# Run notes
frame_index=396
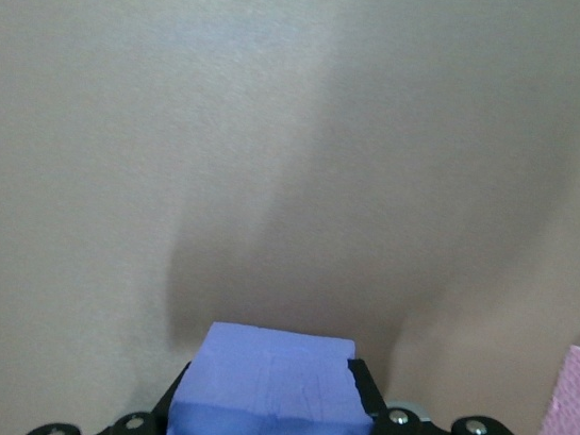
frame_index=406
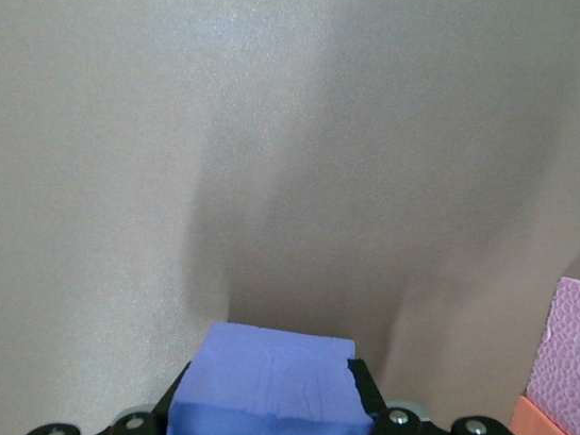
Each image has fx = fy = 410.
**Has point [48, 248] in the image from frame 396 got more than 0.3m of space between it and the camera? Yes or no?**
No

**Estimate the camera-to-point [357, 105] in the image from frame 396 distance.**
Approx. 0.161m

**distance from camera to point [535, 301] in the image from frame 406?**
Approx. 0.185m

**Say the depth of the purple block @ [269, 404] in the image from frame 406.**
Approx. 0.121m

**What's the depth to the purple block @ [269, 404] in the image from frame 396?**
Approx. 0.123m

